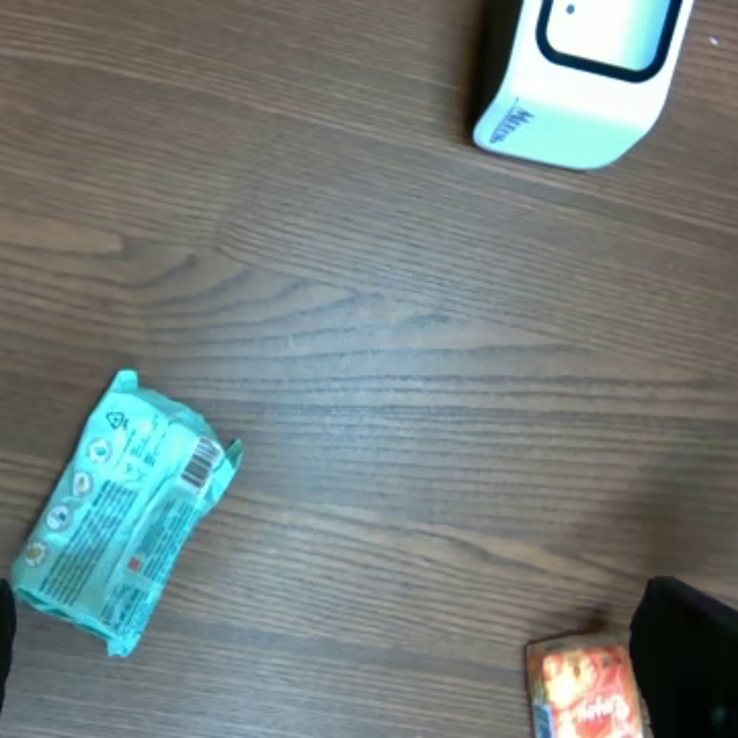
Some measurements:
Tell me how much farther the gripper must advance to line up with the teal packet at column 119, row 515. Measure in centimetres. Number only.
19.1

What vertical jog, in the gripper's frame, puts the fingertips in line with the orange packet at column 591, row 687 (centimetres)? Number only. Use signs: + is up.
-24.7

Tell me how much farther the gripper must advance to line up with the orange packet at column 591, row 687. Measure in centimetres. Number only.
18.2

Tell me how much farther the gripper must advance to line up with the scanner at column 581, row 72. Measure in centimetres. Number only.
29.5

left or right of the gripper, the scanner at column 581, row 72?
right

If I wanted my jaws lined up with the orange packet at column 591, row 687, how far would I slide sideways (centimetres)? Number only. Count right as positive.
15.3

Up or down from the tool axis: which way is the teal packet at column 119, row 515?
down

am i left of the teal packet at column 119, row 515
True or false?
false

